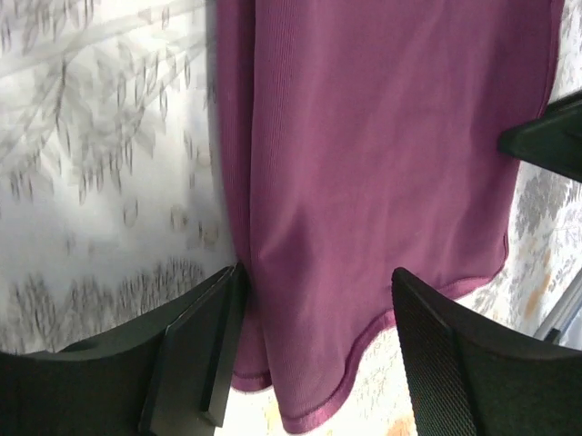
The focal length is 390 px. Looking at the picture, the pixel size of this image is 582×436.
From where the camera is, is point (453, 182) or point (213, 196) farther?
point (453, 182)

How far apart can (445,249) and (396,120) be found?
103 mm

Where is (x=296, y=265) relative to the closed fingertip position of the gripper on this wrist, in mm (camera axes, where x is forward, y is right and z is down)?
(6, -7, -1)

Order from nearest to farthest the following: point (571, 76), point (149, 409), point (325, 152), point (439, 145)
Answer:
point (149, 409) < point (325, 152) < point (439, 145) < point (571, 76)

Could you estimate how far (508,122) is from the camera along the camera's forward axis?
0.235m

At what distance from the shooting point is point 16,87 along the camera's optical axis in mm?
98

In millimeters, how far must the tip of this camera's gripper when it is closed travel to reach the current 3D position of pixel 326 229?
29

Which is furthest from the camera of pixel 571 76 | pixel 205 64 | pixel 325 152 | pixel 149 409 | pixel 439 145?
pixel 571 76

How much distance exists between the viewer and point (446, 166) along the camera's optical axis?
0.738 feet

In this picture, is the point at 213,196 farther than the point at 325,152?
No

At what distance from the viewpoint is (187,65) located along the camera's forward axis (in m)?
0.122

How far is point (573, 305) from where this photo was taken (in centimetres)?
56.9

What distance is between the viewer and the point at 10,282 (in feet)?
0.352

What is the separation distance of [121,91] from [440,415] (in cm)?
11.8

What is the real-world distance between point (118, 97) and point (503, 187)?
0.772 ft

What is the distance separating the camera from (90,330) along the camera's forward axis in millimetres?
124

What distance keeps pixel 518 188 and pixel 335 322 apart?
22.7 centimetres

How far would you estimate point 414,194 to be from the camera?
21.2cm

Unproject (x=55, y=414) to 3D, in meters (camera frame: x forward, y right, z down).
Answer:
(0.054, -0.031, 0.026)

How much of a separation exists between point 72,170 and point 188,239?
0.136 ft

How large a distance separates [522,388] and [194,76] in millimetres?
117

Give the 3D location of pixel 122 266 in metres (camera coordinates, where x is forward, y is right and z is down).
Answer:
(0.125, -0.052, 0.015)

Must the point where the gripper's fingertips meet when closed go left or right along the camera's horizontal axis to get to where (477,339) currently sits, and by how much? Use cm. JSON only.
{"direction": "right", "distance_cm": 2.8}

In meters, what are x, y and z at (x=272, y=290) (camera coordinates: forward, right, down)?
(0.150, -0.007, 0.028)

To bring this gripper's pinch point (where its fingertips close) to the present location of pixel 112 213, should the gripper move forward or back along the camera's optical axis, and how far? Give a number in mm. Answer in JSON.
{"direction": "back", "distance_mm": 30}

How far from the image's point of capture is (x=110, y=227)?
120 mm

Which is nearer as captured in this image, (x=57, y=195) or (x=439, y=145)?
(x=57, y=195)
